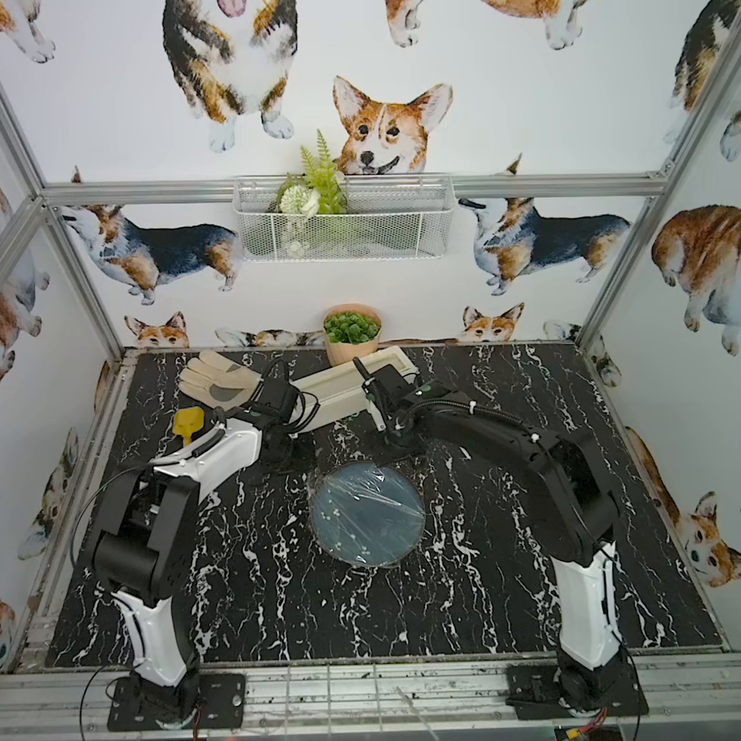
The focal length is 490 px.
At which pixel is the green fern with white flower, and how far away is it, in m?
(314, 188), 0.835 m
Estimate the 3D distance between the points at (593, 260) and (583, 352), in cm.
26.0
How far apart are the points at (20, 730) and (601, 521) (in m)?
0.867
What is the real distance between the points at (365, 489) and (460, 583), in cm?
23.8
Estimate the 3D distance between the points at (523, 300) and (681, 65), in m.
0.503
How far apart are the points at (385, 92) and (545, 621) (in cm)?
93.7
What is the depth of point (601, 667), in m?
0.644
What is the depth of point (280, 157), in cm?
89.6
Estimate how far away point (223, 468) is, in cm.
61.2
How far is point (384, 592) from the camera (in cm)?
86.3
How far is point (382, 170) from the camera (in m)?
0.943
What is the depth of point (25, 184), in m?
0.901
